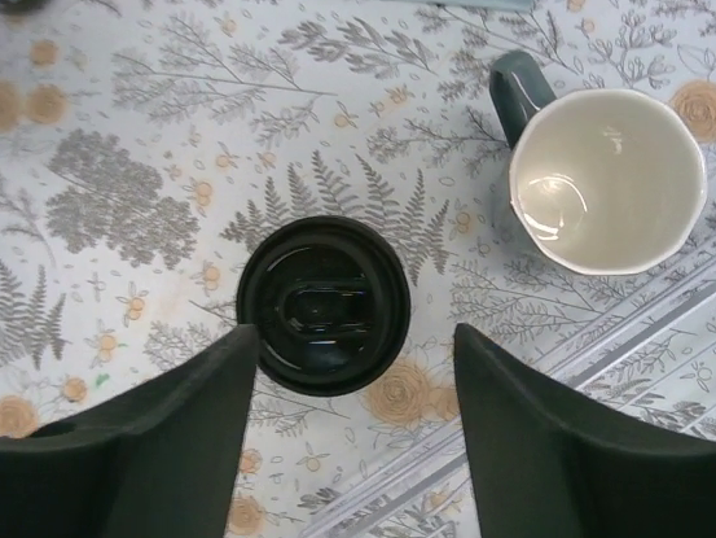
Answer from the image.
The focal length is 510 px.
i need the depth for point (x=104, y=449)
Answer in centimetres. A rough figure will do.

The camera is 6cm from point (x=104, y=449).

i need the depth for point (x=348, y=31)
Answer in centimetres. A rough figure will do.

The camera is 35cm from point (x=348, y=31).

i need the depth for point (x=26, y=135)
Answer in centimetres. A rough figure will do.

The camera is 38cm from point (x=26, y=135).

i need the depth for point (x=369, y=296)
Answer in centimetres. A rough figure will do.

The camera is 24cm from point (x=369, y=296).

i need the depth for point (x=624, y=355)
Answer in centimetres. A rough figure will do.

The camera is 32cm from point (x=624, y=355).

i need the depth for point (x=23, y=358)
Answer in centimetres. A rough figure will do.

The camera is 38cm from point (x=23, y=358).

